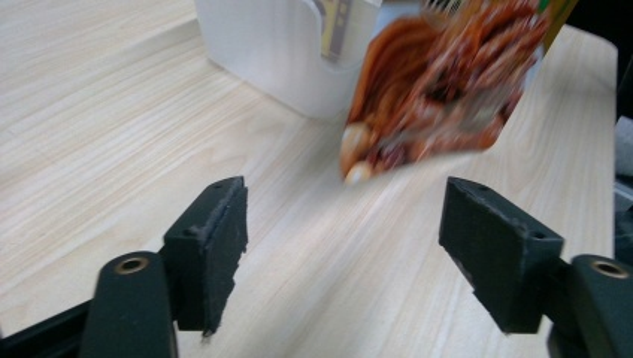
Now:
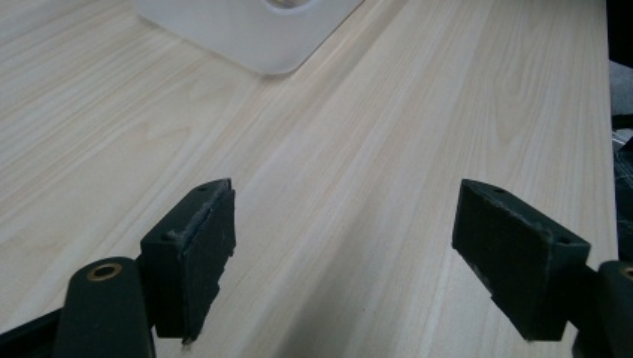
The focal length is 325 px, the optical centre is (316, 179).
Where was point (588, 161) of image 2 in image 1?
[590, 216]
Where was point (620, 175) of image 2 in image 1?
[623, 233]
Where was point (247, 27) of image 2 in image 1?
[302, 79]
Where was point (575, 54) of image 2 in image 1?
[583, 120]
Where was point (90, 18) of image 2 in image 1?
[171, 59]
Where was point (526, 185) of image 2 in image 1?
hidden
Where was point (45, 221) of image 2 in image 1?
[131, 220]
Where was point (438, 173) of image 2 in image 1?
hidden
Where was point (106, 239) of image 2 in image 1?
hidden
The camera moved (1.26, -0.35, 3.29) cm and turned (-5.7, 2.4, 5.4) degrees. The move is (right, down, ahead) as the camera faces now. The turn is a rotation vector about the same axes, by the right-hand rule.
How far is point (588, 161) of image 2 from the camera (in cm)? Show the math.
In image 1: (590, 216)
Lens distortion: small
Without the rotation = (590, 216) rotated by (5.7, -2.4, -5.4) degrees = (568, 159)
Shift in x = 568 - 588 = -20 px
Pixels from centre = 568 - 316 = 252 px
Depth = (focal length * move right - pixels from centre * move ahead) / shift = (325 * 1.26 - 252 * 3.29) / (-20) = (409.5 - 829.08) / (-20) = -419.58 / (-20) = 21.0 cm
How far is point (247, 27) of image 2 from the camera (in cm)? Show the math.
In image 1: (302, 79)
Lens distortion: small
Without the rotation = (302, 79) rotated by (5.7, -2.4, -5.4) degrees = (276, 45)
Shift in x = 276 - 247 = 29 px
Pixels from centre = 276 - 316 = -40 px
Depth = (focal length * move right - pixels from centre * move ahead) / shift = (325 * 1.26 - (-40) * 3.29) / 29 = (409.5 - (-131.6)) / 29 = 541.1 / 29 = 18.7 cm
